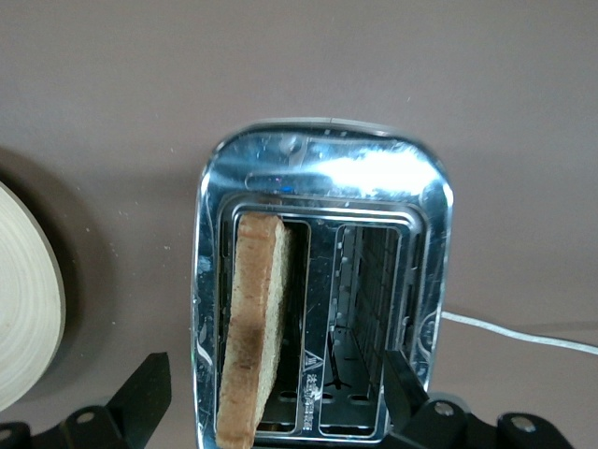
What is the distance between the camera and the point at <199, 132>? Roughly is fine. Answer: 0.37 m from the camera.
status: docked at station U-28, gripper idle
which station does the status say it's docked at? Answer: station U-28
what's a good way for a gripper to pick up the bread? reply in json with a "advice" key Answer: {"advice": "pinch the exposed part gently across its flat faces and pull it straight up, without squashing it or scraping the metal"}
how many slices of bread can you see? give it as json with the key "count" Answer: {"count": 1}
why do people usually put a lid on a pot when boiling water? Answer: it traps the heat so the water boils faster.
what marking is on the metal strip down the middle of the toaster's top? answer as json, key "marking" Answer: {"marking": "a triangle warning symbol with small pale text"}
